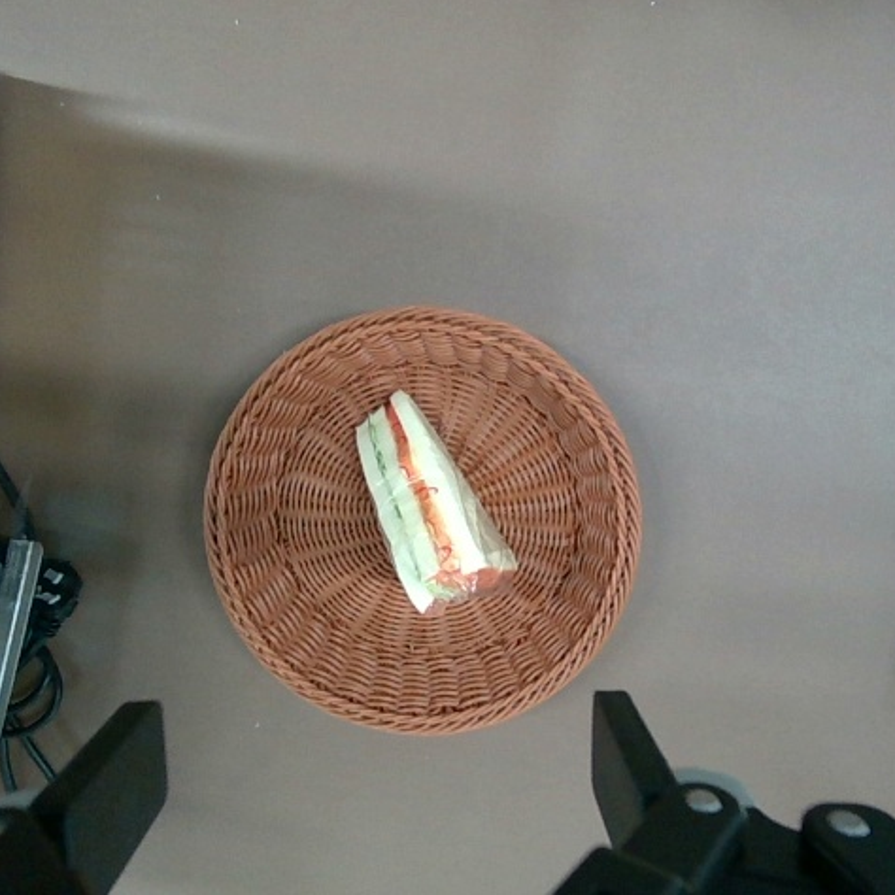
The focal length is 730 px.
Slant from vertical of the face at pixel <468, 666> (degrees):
42 degrees
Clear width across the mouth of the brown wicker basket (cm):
27.4 centimeters
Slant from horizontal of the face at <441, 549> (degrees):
43 degrees
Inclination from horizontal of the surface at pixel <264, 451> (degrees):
59 degrees
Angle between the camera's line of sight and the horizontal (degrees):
82 degrees
